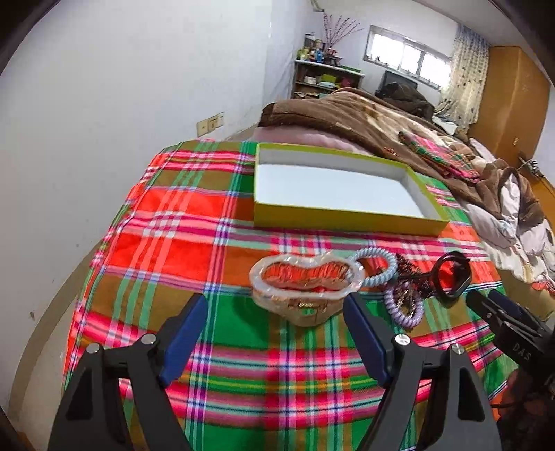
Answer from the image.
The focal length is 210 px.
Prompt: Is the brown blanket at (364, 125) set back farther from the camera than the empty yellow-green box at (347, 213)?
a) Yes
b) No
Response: a

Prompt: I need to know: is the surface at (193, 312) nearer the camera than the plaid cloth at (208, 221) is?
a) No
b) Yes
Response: b

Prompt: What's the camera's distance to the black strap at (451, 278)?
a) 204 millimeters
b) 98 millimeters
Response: a

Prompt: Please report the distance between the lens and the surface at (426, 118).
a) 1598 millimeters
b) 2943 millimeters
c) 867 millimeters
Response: a

